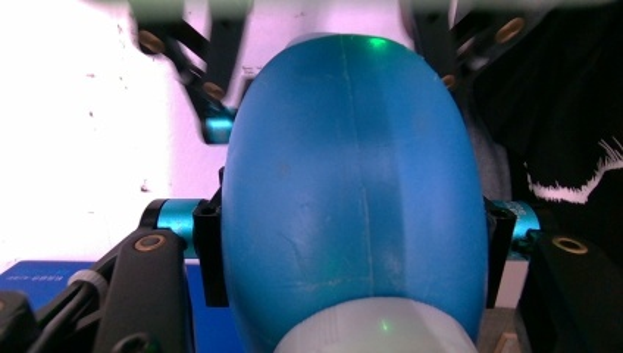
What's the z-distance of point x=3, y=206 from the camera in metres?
Around 0.290 m.
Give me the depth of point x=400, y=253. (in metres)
Around 0.062 m.
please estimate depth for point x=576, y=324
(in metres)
Around 0.054 m.
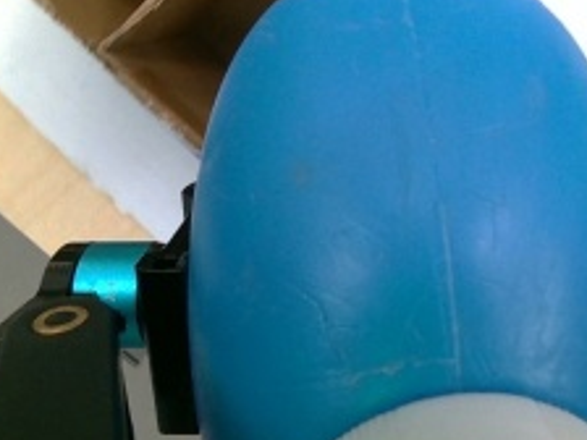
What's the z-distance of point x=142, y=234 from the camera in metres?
Around 0.432 m.
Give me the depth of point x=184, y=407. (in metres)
Around 0.090 m.
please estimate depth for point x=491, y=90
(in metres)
Around 0.072 m.
